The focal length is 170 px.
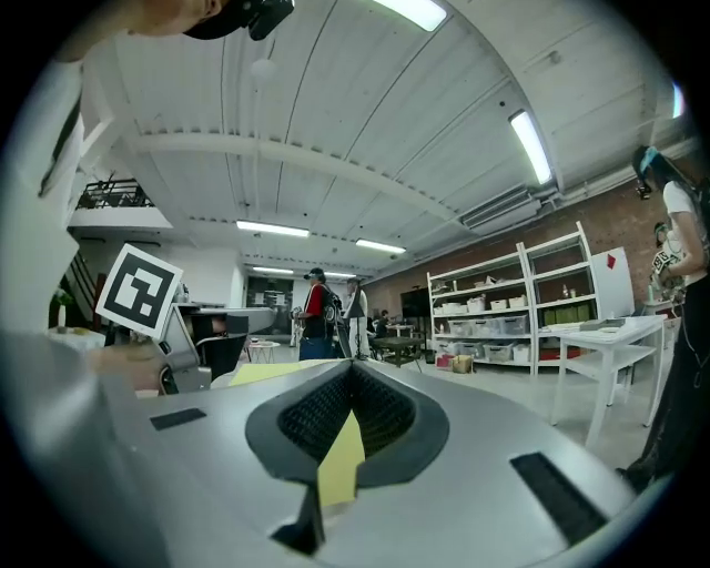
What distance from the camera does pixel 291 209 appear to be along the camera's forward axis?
2740 mm

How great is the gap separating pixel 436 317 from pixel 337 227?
298.2 centimetres

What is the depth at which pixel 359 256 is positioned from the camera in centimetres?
516.6

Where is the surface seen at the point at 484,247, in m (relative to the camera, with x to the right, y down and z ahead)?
(2.822, -0.706, 3.065)

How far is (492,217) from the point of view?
92.83 inches

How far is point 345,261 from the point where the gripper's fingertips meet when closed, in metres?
5.462

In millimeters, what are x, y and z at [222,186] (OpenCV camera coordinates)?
(-2040, -1446, 1978)

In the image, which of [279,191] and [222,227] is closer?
[279,191]

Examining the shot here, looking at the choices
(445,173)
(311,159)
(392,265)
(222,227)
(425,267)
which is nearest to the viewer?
(311,159)

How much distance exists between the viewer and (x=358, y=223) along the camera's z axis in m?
3.343

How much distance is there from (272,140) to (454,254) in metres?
4.213

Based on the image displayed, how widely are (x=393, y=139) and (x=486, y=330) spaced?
3047 millimetres

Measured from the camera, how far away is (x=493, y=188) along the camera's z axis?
207.2cm

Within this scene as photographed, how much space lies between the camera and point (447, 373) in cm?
241.3

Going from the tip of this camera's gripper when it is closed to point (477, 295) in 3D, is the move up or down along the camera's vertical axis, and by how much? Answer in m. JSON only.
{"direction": "down", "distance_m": 0.268}

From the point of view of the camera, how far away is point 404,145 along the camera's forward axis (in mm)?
1614

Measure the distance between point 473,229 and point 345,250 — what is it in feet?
10.403

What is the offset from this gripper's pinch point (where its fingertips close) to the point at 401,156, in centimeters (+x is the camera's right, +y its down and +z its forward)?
(59.0, -160.2, 166.8)

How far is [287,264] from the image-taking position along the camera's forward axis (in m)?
5.470

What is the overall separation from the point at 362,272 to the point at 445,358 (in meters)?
4.158

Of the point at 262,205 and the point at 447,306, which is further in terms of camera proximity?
the point at 447,306

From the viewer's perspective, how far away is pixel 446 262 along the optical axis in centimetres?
392.7

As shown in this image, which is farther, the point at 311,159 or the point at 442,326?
the point at 442,326

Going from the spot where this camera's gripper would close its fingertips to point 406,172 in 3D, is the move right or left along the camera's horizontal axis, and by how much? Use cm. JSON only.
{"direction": "right", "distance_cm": 72.9}

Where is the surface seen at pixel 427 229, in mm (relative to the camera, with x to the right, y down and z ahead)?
(1671, -1174, 3546)

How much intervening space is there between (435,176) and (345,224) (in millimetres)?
1908

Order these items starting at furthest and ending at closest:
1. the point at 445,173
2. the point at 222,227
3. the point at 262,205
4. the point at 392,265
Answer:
the point at 392,265, the point at 222,227, the point at 262,205, the point at 445,173
